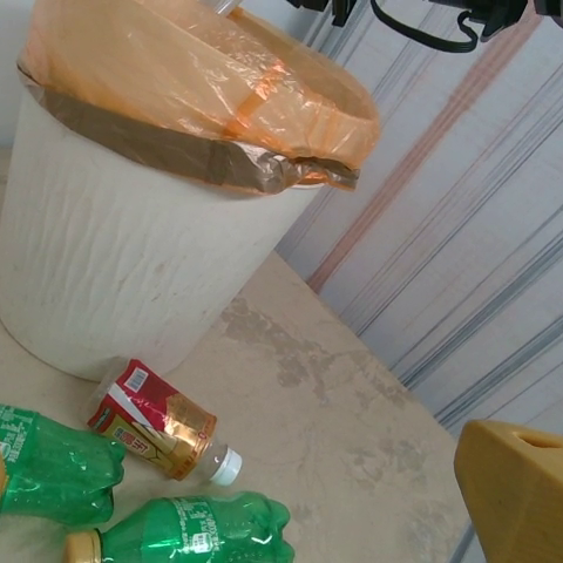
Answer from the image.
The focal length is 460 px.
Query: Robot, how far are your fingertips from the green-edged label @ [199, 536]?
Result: Close to 23.7 centimetres.
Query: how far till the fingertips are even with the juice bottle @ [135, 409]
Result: Estimated 19.9 centimetres.
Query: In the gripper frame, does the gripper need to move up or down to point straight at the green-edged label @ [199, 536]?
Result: Move down.
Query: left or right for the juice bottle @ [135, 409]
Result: Left!
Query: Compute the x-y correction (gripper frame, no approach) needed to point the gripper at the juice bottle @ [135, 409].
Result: Move the gripper 6.7 centimetres left and 17.0 centimetres down.
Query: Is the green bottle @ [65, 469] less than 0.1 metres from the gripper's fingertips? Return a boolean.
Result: False
